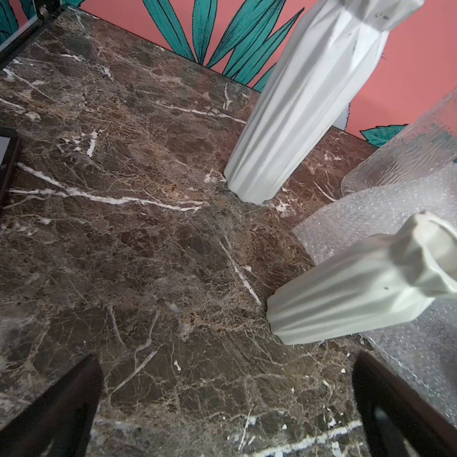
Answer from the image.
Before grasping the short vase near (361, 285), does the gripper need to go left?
No.
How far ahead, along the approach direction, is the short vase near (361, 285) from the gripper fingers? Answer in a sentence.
Along the gripper's pointing direction, the short vase near (361, 285) lies ahead of the fingertips by 3.0 in.
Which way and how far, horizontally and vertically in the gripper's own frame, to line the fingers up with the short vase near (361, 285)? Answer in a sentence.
To line the gripper up with the short vase near (361, 285) in its own frame, it should move 3.6 in to the right and 1.1 in down.
